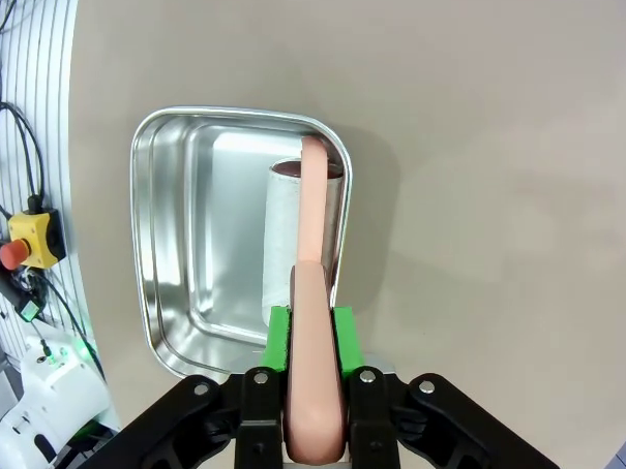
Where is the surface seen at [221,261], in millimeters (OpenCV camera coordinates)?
(-68, 20, 275)

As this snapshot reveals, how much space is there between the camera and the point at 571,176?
205 millimetres

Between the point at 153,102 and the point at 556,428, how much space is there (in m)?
0.44

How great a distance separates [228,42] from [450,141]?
0.16 meters

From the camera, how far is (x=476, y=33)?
0.19 m

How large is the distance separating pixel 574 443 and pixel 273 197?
0.37 meters

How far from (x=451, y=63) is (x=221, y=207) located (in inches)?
7.09

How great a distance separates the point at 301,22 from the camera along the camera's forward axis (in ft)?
0.69

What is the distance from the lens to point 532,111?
0.20 meters

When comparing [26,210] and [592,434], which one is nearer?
[592,434]

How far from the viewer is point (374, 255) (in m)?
0.25

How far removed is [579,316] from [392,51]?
0.23m

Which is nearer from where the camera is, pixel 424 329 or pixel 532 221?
pixel 532 221

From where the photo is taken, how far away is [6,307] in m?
0.60

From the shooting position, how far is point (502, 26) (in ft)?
0.61

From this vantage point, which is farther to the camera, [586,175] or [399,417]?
[586,175]

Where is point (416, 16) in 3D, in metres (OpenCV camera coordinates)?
(0.062, -0.133, 0.195)

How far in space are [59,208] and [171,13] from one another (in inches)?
15.69

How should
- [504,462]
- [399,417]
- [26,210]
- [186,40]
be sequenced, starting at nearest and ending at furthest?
1. [504,462]
2. [399,417]
3. [186,40]
4. [26,210]

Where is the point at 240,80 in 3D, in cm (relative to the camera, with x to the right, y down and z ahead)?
(-4.8, -10.1, 22.9)

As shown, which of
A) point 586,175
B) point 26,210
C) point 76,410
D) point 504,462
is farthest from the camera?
point 76,410

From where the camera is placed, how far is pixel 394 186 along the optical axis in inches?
9.15

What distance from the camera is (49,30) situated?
0.39 metres
